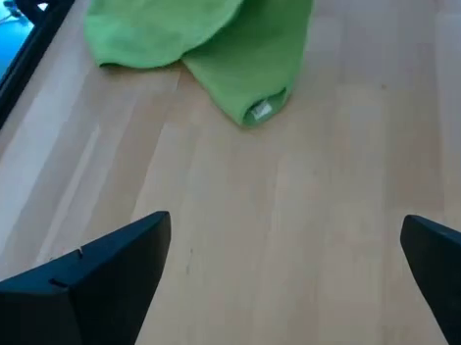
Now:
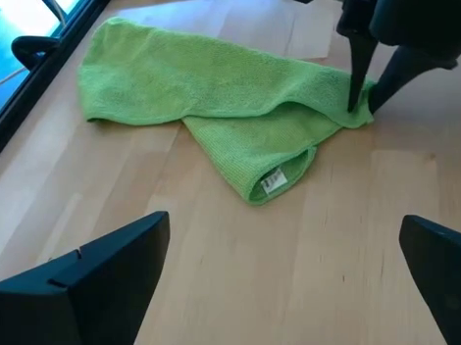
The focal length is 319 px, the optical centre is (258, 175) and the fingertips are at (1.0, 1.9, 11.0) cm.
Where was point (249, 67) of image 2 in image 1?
[237, 6]
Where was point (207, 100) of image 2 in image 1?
[204, 41]
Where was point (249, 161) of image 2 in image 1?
[241, 94]
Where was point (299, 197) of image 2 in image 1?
[281, 121]
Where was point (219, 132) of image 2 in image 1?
[215, 71]
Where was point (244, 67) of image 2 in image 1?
[233, 7]
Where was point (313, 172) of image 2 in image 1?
[292, 100]
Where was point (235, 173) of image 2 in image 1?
[230, 105]
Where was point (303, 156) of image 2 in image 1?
[283, 92]
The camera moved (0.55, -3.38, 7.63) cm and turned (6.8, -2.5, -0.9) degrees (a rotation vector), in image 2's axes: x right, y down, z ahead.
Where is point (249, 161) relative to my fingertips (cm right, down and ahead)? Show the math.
Same point in image 1: (241, 94)
Lens distortion: small
With the camera's turn undone = (241, 94) rotated by (-6.8, 2.5, 0.9) degrees = (256, 133)
Disparity in y = 133 - 161 = -28 px
Pixels from centre = 133 - 175 = -42 px
Depth = (focal length * move down - pixels from centre * move ahead) / disparity = (319 * (-3.38) - (-42) * 7.63) / (-28) = (-1078.22 - (-320.46)) / (-28) = -757.76 / (-28) = 27.1 cm
Right of the camera = (x - centre x) * depth / focal length = (249 - 258) * 27.1 / 319 = -0.8 cm
Down from the camera = (y - centre y) * depth / focal length = (161 - 175) * 27.1 / 319 = -1.2 cm
From the fingertips = (right, down, depth) - fingertips = (-0.8, -1.2, 27.1) - (1.0, 1.9, 11.0) = (-1.8, -3.1, 16.1) cm
Would the fingertips close on that exact spot? no
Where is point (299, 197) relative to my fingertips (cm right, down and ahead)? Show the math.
Same point in image 1: (281, 121)
Lens distortion: small
With the camera's turn undone = (281, 121) rotated by (-6.8, 2.5, 0.9) degrees = (295, 160)
Disparity in y = 160 - 197 = -37 px
Pixels from centre = 160 - 175 = -15 px
Depth = (focal length * move down - pixels from centre * move ahead) / disparity = (319 * (-3.38) - (-15) * 7.63) / (-37) = (-1078.22 - (-114.45)) / (-37) = -963.77 / (-37) = 26.0 cm
Right of the camera = (x - centre x) * depth / focal length = (299 - 258) * 26.0 / 319 = 3.3 cm
Down from the camera = (y - centre y) * depth / focal length = (197 - 175) * 26.0 / 319 = 1.8 cm
From the fingertips = (right, down, depth) - fingertips = (3.3, 1.8, 26.0) - (1.0, 1.9, 11.0) = (2.3, -0.1, 15.0) cm
Would the fingertips close on that exact spot? no
